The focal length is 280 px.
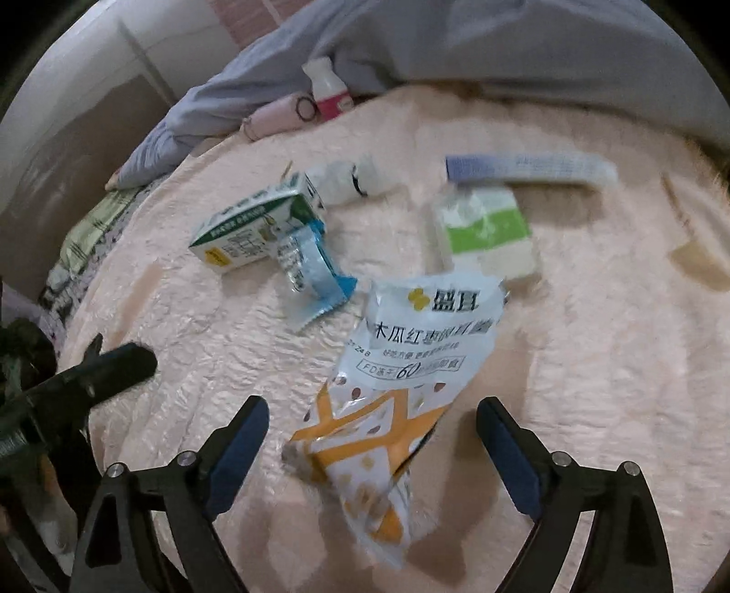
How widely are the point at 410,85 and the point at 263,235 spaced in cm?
25.8

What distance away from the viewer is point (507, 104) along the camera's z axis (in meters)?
0.200

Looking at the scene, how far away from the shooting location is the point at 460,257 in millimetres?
138

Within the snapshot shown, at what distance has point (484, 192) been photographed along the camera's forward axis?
14.5cm

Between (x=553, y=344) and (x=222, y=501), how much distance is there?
0.143 m

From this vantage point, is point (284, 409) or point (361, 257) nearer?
point (284, 409)

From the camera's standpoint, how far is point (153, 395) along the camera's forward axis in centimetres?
18.5

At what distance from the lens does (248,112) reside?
38.1cm

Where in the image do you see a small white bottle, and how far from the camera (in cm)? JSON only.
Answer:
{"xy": [347, 180], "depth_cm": 20.0}

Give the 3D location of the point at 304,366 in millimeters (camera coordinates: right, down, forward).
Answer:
(-35, 25, 155)

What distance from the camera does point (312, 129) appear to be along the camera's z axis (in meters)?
0.302

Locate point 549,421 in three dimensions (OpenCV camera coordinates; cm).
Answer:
(7.5, 4.1, 9.4)

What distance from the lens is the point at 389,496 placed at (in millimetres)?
88

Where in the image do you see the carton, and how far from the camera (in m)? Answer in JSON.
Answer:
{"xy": [256, 228], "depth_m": 0.186}

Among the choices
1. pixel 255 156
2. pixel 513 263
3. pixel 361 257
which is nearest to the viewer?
pixel 513 263

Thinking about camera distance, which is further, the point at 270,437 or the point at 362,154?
the point at 362,154

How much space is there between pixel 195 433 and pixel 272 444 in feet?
0.219

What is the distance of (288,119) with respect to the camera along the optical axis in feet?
1.057

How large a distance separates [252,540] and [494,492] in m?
0.120
